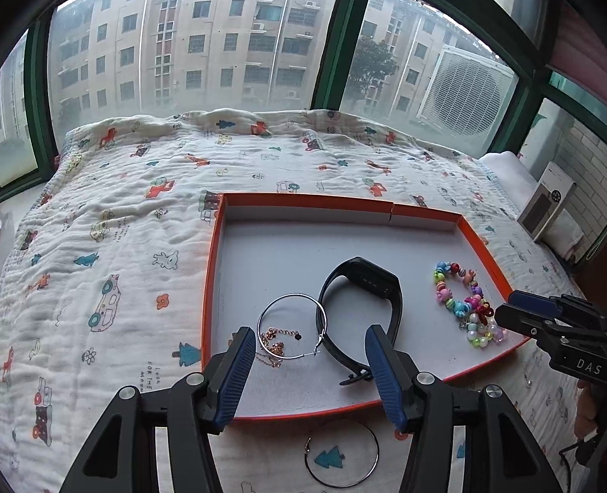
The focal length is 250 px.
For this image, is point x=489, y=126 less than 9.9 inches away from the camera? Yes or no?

no

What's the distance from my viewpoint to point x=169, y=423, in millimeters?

48 millimeters

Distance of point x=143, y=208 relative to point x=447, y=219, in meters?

0.372 meters

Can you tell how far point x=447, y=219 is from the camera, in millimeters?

288 millimeters

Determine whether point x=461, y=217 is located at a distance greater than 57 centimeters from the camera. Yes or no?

no

